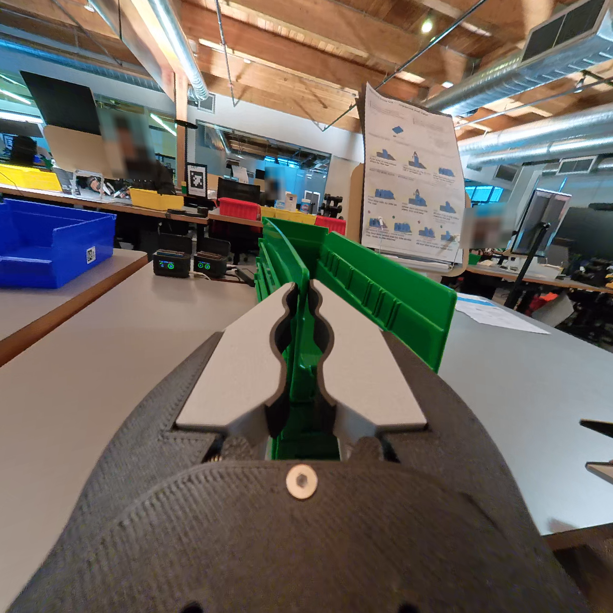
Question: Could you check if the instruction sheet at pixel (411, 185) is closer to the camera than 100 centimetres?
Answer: yep

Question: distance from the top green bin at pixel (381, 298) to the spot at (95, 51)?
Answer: 792.1 centimetres

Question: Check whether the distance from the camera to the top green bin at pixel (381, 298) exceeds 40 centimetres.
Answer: nope

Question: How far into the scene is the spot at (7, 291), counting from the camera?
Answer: 40.4 centimetres

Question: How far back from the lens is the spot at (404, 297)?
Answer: 19.3 centimetres

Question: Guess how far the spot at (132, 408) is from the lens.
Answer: 25.7 centimetres

